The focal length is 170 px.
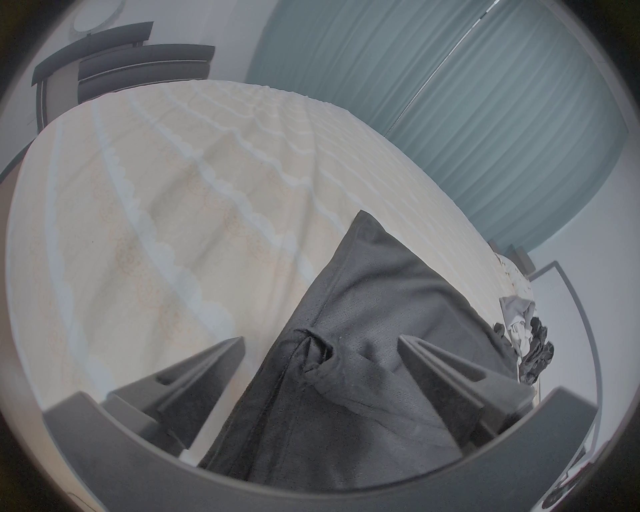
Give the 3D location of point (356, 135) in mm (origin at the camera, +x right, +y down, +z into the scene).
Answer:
(135, -432, 537)

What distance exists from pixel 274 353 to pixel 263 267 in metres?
0.060

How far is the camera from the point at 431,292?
19.5cm

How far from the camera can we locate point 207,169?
0.471ft

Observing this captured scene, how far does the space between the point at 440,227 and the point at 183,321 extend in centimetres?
53.5

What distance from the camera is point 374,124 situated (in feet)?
3.844

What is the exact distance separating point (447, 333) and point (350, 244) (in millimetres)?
166

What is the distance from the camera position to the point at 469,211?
1.194 m

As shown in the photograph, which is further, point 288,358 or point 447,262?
point 447,262

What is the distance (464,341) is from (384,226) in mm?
205

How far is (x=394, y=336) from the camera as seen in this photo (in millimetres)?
134

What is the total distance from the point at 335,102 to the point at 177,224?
1.713 meters

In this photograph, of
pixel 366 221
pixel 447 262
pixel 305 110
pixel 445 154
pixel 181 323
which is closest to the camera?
pixel 181 323

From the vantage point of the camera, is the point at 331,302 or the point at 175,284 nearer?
the point at 175,284

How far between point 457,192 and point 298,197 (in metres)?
1.617

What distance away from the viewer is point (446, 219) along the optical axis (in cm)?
51.0

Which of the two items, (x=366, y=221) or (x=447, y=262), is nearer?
(x=366, y=221)

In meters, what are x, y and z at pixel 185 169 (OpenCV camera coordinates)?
(-0.128, -0.083, 0.130)

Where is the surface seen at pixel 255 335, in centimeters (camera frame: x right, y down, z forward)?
(-3.8, 4.8, 9.6)

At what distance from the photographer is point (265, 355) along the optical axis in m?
0.092

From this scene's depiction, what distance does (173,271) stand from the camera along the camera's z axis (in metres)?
0.089

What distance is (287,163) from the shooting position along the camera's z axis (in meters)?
0.212

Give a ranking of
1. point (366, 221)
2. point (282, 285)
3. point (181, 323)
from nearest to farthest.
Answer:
point (181, 323) → point (282, 285) → point (366, 221)
